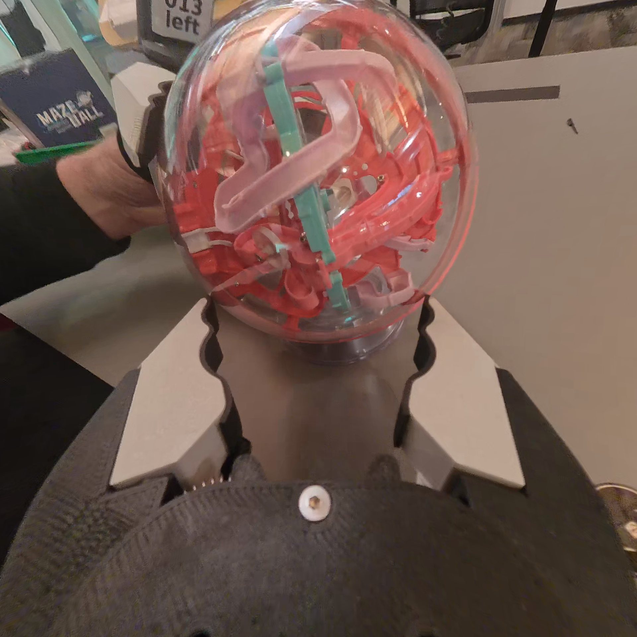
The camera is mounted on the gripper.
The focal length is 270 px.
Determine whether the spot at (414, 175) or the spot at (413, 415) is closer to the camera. The spot at (413, 415)
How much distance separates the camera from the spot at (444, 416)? Approximately 7.0 centimeters
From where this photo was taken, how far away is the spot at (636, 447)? Approximately 13.4 centimeters
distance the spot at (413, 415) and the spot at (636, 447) Approximately 15.4 centimeters
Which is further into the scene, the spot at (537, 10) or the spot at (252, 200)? The spot at (537, 10)
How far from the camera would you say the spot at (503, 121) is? Approximately 35.6 centimeters
